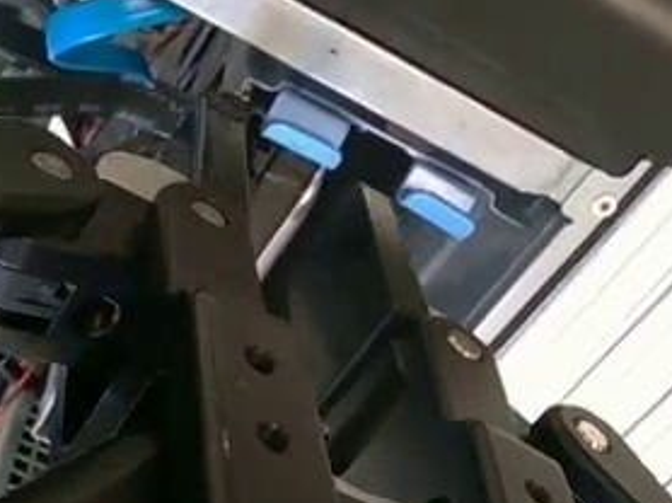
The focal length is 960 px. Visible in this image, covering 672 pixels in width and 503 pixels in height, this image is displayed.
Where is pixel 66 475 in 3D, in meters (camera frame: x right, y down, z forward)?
(-0.023, 0.019, 0.081)

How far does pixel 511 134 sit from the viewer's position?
177mm

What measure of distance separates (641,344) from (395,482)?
1.081 feet

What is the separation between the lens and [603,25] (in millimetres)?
167

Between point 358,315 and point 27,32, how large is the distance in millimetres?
221

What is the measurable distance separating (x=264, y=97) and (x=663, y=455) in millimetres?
339

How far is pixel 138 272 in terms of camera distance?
11.5cm

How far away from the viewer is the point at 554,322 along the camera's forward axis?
16.25 inches

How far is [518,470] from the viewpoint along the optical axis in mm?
101

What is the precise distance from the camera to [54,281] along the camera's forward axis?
11.2cm

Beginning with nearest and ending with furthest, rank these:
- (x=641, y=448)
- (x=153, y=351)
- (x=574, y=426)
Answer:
(x=153, y=351) < (x=574, y=426) < (x=641, y=448)

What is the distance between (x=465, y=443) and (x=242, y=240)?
0.037 metres

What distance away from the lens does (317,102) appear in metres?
0.187

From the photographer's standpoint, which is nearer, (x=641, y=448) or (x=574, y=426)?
(x=574, y=426)

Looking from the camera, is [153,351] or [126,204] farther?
[126,204]

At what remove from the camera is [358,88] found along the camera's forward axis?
0.170 meters

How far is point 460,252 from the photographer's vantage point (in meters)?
0.228

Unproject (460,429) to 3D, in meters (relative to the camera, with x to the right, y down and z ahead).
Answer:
(0.014, 0.020, 0.110)

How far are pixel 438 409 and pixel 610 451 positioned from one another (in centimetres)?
2.3

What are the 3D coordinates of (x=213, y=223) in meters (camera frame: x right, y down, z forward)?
(-0.016, -0.004, 0.122)

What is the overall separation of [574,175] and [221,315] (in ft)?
0.339

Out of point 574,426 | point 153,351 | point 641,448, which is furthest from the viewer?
point 641,448
